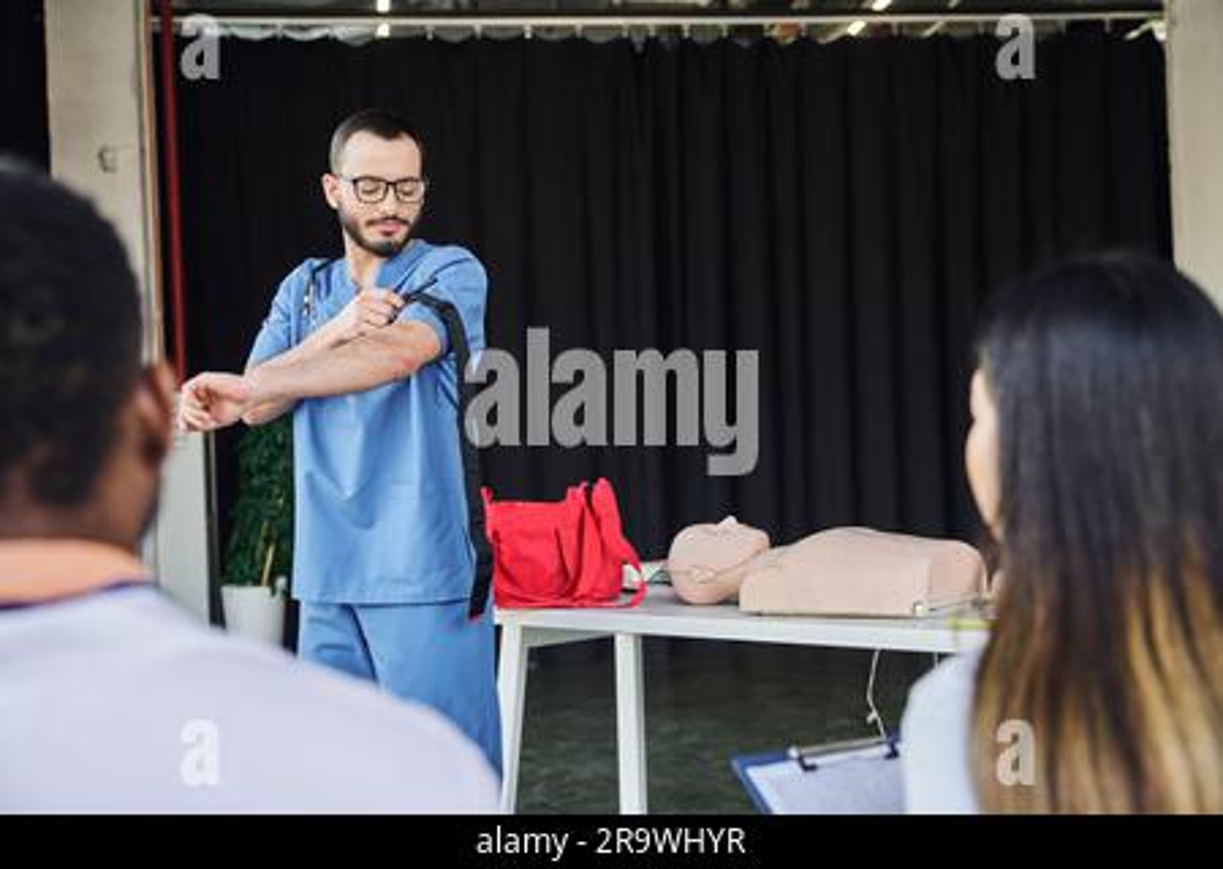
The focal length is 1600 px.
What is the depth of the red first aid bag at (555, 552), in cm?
288.7
